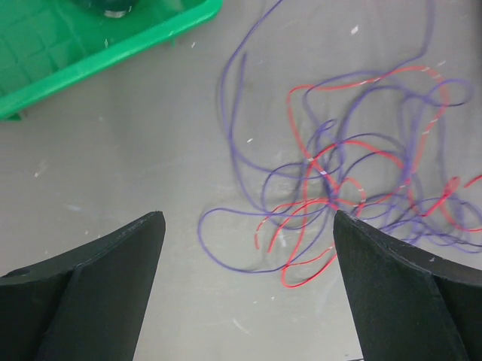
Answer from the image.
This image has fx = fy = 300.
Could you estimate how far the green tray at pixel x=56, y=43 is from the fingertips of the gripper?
Estimated at 243 mm.
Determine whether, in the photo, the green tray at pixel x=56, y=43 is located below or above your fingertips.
The green tray at pixel x=56, y=43 appears above the fingertips in the photo.
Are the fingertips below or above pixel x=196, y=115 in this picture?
In the picture, the fingertips are below pixel x=196, y=115.
